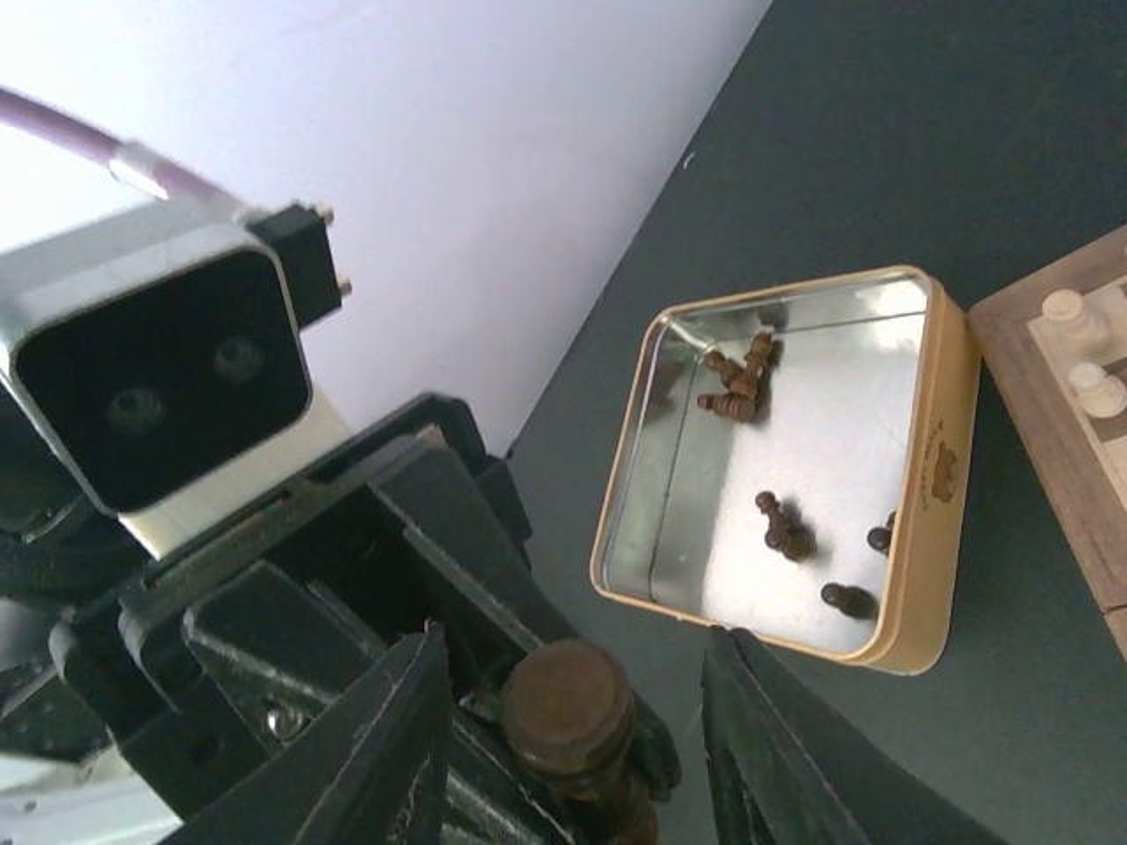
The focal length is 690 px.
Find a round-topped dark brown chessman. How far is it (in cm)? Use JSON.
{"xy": [569, 713], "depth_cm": 9.2}
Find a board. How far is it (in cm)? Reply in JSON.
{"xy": [1078, 453], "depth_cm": 26.7}
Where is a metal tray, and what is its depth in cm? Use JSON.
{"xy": [678, 546], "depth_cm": 43.8}
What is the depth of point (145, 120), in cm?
46.9
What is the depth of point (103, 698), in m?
0.128
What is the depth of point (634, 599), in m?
0.401
